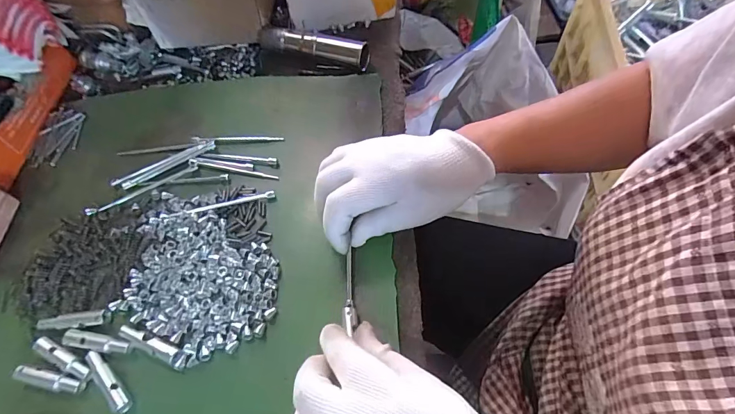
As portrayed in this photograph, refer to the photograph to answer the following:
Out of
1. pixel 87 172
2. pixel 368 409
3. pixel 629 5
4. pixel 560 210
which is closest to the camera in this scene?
pixel 368 409

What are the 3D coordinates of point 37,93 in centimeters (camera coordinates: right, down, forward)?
(-32.9, -11.3, 38.8)

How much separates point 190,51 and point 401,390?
1.427 feet

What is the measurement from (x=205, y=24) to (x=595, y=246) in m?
0.432

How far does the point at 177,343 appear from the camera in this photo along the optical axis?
0.283 metres

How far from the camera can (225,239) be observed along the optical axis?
0.321 meters

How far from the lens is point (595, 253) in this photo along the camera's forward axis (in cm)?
25.5

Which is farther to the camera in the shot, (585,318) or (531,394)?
(531,394)

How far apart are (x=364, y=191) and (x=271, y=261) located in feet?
0.327

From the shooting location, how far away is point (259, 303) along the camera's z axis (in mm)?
293

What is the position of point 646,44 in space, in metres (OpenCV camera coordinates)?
(0.507, -0.295, 0.706)

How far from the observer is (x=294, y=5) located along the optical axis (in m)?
0.433

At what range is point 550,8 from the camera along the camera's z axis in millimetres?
1143

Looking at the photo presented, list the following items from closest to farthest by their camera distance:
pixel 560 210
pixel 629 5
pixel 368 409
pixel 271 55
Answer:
pixel 368 409 → pixel 271 55 → pixel 560 210 → pixel 629 5

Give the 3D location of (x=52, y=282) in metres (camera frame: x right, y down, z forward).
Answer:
(-0.252, 0.060, 0.311)

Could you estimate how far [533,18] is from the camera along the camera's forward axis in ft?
2.416

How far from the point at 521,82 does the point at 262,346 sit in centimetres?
48.2

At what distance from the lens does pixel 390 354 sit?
250 millimetres

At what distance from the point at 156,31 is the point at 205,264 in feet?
0.934

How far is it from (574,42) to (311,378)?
79.0cm

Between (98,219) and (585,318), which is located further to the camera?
(98,219)

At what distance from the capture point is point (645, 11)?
0.706 m
